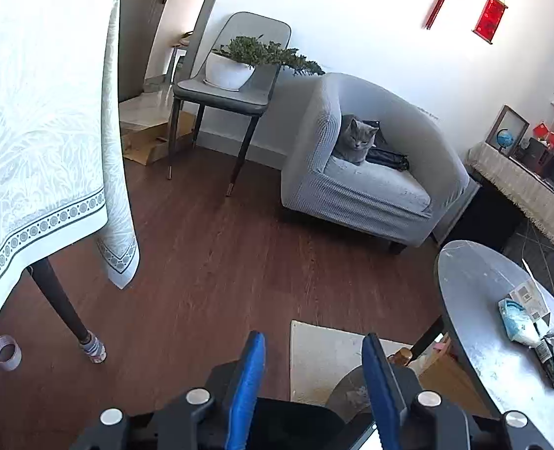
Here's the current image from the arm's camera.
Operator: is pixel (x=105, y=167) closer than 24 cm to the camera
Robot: no
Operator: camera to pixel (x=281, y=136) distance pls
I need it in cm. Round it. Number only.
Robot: 168
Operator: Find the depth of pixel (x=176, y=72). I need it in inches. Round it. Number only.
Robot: 115
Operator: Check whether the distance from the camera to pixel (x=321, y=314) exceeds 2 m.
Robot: no
